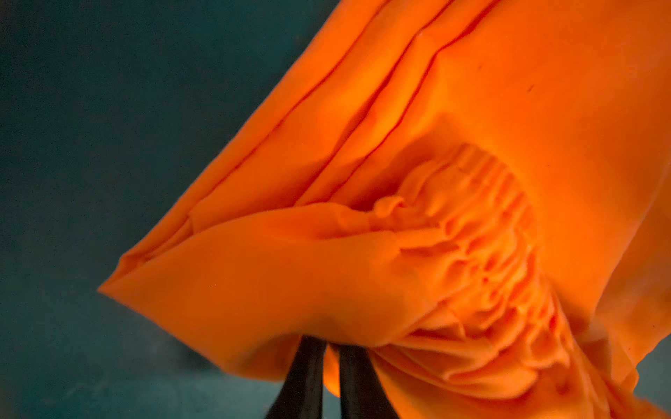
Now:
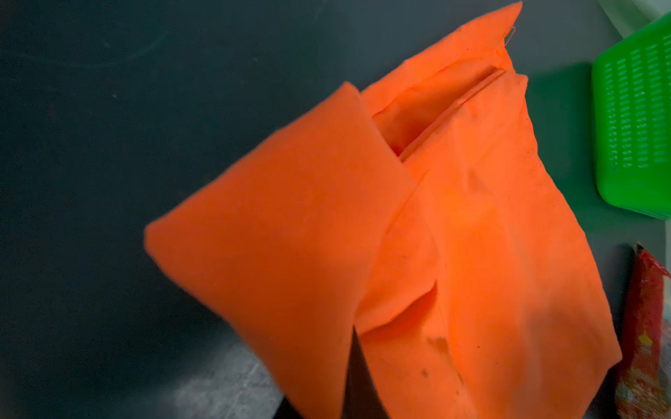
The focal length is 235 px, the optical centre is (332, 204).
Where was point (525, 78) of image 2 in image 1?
out of view
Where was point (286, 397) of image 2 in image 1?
on the gripper
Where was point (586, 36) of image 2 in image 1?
out of view
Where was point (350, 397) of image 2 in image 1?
on the gripper
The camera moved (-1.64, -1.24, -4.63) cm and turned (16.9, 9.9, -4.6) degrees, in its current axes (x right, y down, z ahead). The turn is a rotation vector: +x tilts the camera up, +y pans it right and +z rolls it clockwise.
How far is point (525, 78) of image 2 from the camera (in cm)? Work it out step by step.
In image 1: out of view, so can't triangulate
Depth by eye ≈ 20.9 cm
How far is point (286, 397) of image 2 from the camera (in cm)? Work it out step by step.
In image 1: it moves with the camera, so can't triangulate
Depth by eye ≈ 6.2 cm
